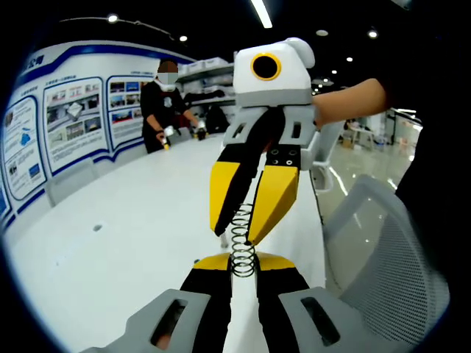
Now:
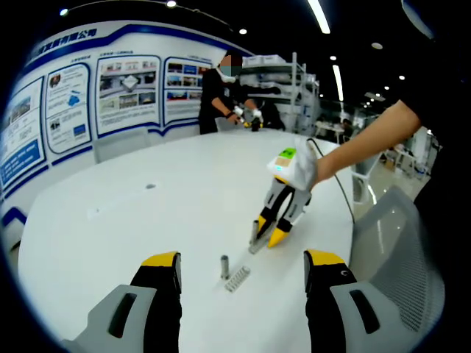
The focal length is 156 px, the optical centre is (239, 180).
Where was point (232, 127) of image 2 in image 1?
[179, 140]
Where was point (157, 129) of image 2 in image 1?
[107, 156]
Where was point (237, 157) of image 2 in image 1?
[182, 173]
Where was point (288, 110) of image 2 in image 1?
[234, 111]
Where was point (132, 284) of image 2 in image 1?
on the gripper
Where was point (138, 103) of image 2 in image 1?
[85, 131]
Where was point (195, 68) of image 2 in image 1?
[137, 84]
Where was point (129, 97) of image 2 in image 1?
[75, 126]
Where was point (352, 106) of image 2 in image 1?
hidden
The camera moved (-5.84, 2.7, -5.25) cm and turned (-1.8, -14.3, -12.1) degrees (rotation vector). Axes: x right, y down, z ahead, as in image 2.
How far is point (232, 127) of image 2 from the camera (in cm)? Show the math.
In image 1: (179, 140)
Lens distortion: small
Corrected for the turn = (179, 140) rotated by (1.8, 14.3, 12.1) degrees = (230, 130)
Shift in y = 130 − 127 = 3 px, too small to triangulate
Depth by eye ≈ 165.2 cm
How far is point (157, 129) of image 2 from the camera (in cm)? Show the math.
In image 1: (107, 156)
Lens distortion: too large to triangulate
Depth by eye ≈ 196.7 cm
